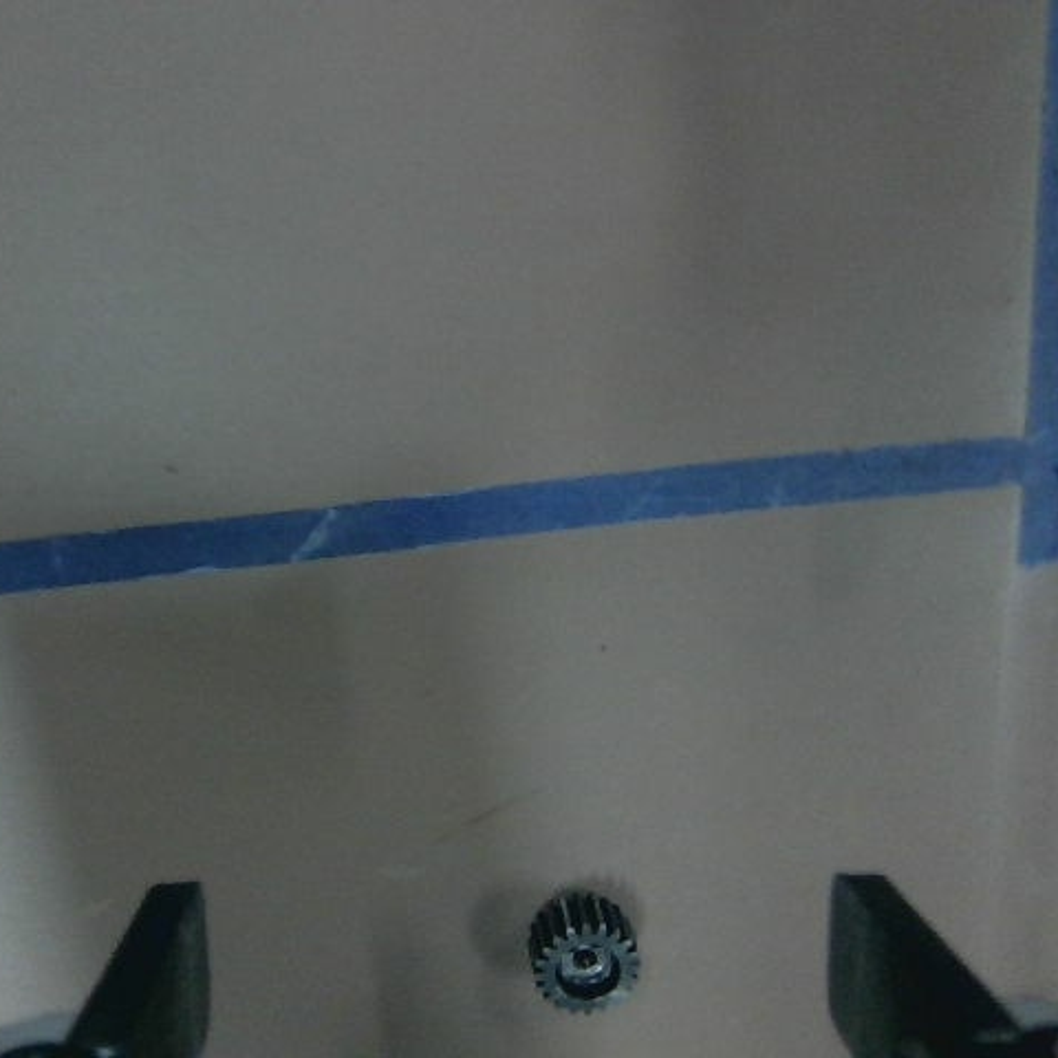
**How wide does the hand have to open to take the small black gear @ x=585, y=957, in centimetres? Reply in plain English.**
To fit around the small black gear @ x=585, y=957, the fingers should spread 2.1 centimetres.

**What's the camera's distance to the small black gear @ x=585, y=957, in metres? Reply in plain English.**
Looking through the camera, the small black gear @ x=585, y=957 is about 0.212 metres away.

